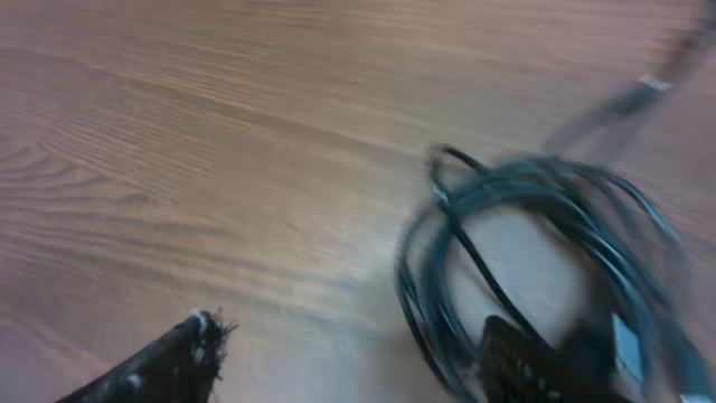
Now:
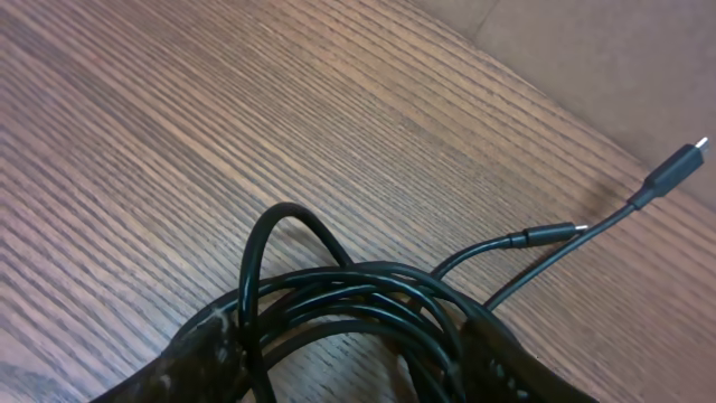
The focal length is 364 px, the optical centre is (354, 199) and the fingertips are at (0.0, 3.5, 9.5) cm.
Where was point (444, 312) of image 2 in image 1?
[566, 179]
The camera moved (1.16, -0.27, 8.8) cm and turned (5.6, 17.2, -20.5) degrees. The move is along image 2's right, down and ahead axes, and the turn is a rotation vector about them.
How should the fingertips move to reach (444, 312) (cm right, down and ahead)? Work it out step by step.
Same point in image 1: (566, 179)
Lens distortion: small
Corrected for the turn = (566, 179) rotated by (-5.6, -17.2, 20.5) degrees = (430, 264)
Disparity in y = 264 - 312 = -48 px
Pixels from centre = 264 - 199 = 65 px
Depth = (focal length * move down - pixels from centre * move ahead) / disparity = (364 * (-0.27) - 65 * 8.8) / (-48) = (-98.28 - 572) / (-48) = -670.28 / (-48) = 14.0 cm
Right of the camera = (x - centre x) * depth / focal length = (444 - 354) * 14.0 / 364 = 3.5 cm
Down from the camera = (y - centre y) * depth / focal length = (312 - 199) * 14.0 / 364 = 4.3 cm
Offset = (right, down, depth) - fingertips = (3.5, 4.3, 14.0) - (0.0, 3.5, 9.5) = (3.5, 0.8, 4.5) cm
Between the fingers? no
